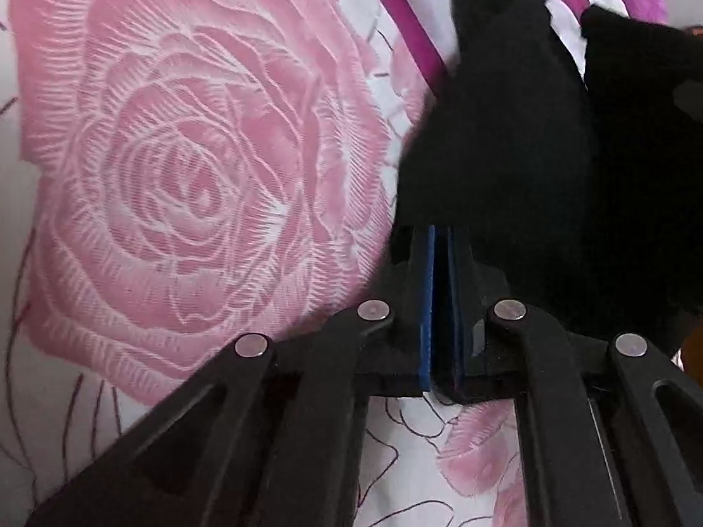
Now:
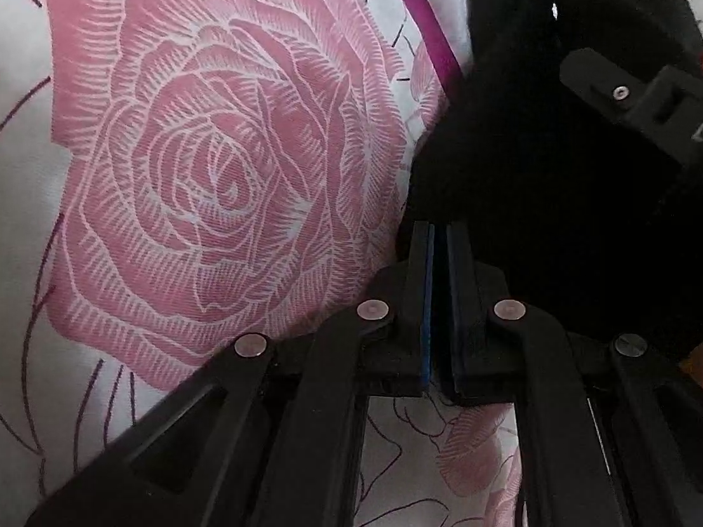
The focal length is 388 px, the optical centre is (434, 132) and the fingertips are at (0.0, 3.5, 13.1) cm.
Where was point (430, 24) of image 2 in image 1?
[406, 17]
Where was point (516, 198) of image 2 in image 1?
[510, 191]
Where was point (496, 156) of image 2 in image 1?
[486, 148]
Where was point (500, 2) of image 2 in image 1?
out of view
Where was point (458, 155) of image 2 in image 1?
[446, 149]
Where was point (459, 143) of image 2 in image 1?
[451, 140]
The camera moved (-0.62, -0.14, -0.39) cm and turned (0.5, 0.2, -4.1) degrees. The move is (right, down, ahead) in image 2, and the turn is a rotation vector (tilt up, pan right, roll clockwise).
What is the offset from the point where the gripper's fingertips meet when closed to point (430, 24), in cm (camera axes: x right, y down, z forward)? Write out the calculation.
Match in image 1: (406, 17)
Lens distortion: small
Corrected for the turn = (406, 17) rotated by (-0.5, -0.2, 4.1) degrees = (413, 19)
Parallax in x = 413 − 430 = -17 px
Pixels from centre = 413 − 434 = -21 px
Depth = (focal length × move right − pixels from centre × move ahead) / parallax = (388 × (-0.62) − (-21) × (-0.39)) / (-17) = (-240.56 − 8.19) / (-17) = -248.75 / (-17) = 14.6 cm
Right of the camera = (x − centre x) × depth / focal length = (430 − 434) × 14.6 / 388 = -0.2 cm
Down from the camera = (y − centre y) × depth / focal length = (24 − 132) × 14.6 / 388 = -4.1 cm
Offset = (right, down, depth) − fingertips = (-0.2, -4.1, 14.6) − (0.0, 3.5, 13.1) = (-0.2, -7.6, 1.5) cm
Between the fingers? no
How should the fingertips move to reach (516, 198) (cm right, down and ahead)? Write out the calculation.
Match in image 1: (510, 191)
Lens distortion: too large to triangulate
Estimated depth ≈ 14.0 cm
Right of the camera = (x − centre x) × depth / focal length = (516 − 434) × 14.0 / 388 = 3.0 cm
Down from the camera = (y − centre y) × depth / focal length = (198 − 132) × 14.0 / 388 = 2.4 cm
Offset = (right, down, depth) − fingertips = (3.0, 2.4, 14.0) − (0.0, 3.5, 13.1) = (3.0, -1.1, 0.9) cm
Between the fingers? maybe
